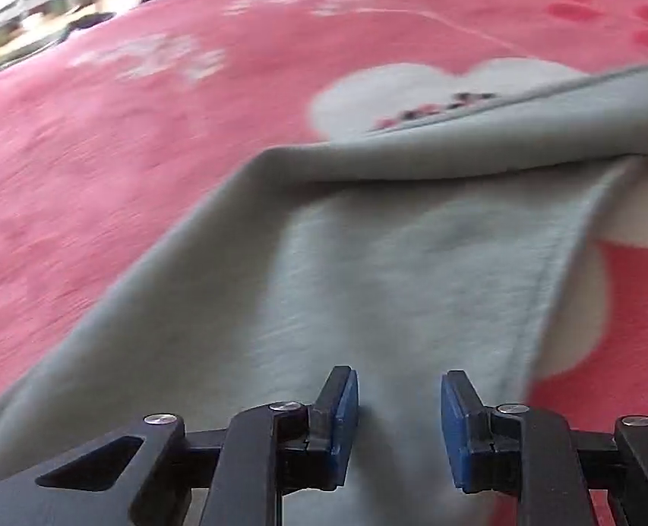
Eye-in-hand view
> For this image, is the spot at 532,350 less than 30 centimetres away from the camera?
yes
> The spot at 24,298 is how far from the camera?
It's 27.4 centimetres away.
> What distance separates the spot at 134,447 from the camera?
9.0 centimetres from the camera.
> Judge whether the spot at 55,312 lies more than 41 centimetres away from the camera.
no
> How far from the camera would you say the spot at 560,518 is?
Roughly 6.4 centimetres.
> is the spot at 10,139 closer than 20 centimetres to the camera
no
